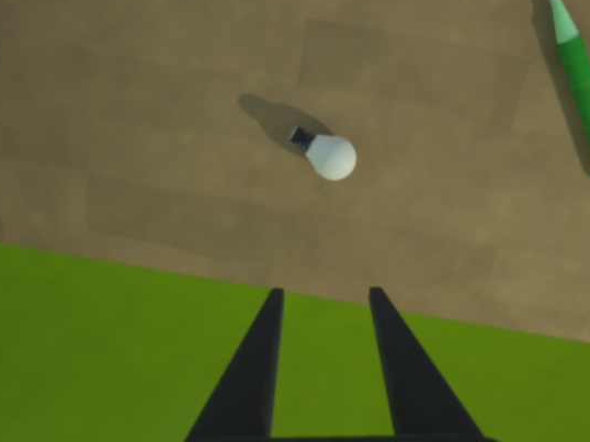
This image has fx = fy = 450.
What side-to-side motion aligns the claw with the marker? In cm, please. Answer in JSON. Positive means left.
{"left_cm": -15.8}
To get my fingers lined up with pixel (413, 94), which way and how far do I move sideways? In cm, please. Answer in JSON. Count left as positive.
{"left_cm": -5.8}
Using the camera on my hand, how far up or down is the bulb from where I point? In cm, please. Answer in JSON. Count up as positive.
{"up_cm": 2.0}
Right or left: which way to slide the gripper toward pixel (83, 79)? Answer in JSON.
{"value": "left"}
